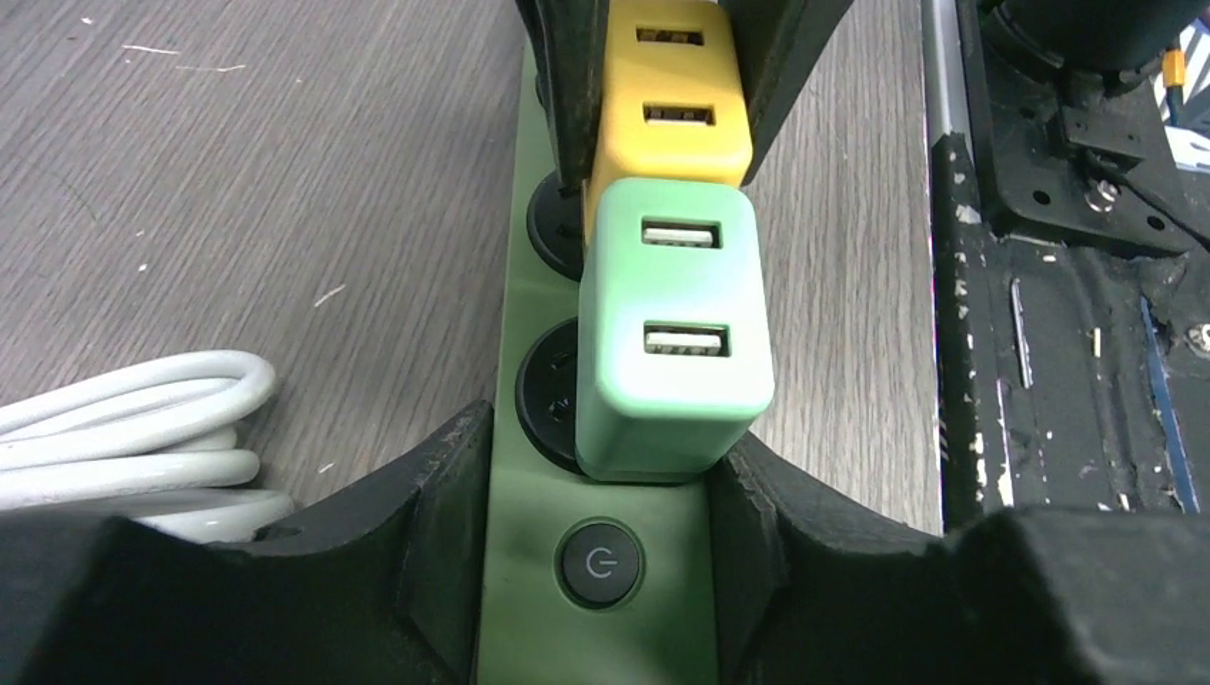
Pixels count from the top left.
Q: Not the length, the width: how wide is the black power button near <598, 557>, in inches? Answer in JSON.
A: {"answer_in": 0.6}
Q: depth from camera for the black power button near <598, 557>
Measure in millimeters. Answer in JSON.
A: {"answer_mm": 115}
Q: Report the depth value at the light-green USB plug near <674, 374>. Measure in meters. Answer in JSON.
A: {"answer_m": 0.083}
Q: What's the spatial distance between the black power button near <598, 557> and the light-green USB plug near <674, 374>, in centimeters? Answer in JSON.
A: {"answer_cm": 4.8}
